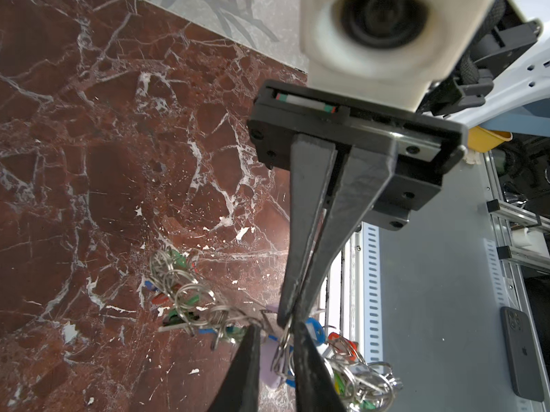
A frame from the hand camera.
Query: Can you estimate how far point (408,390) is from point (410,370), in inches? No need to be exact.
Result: 1
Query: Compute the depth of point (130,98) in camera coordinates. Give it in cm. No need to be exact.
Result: 40
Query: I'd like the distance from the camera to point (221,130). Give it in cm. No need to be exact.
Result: 44
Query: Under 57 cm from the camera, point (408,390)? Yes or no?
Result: yes
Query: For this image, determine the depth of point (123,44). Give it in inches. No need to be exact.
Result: 17
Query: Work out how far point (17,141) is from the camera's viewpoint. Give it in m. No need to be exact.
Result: 0.33
